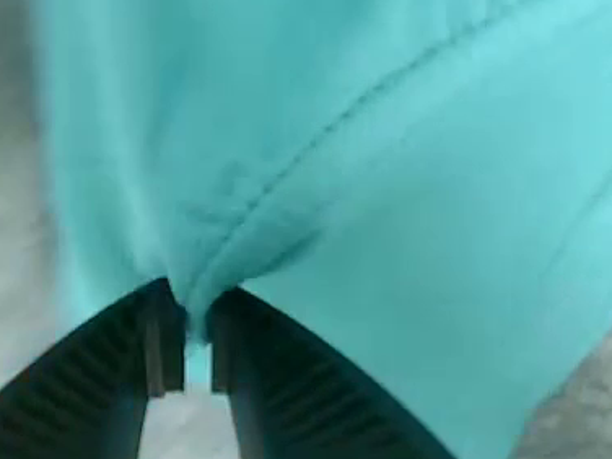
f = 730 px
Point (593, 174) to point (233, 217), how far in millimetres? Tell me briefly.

Roughly 72 mm in a straight line.

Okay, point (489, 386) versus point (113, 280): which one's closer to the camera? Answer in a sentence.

Point (113, 280) is nearer the lens.

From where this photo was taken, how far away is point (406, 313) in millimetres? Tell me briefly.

Maybe 164 mm.

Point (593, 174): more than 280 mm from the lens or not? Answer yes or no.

No

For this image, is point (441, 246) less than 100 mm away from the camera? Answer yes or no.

No

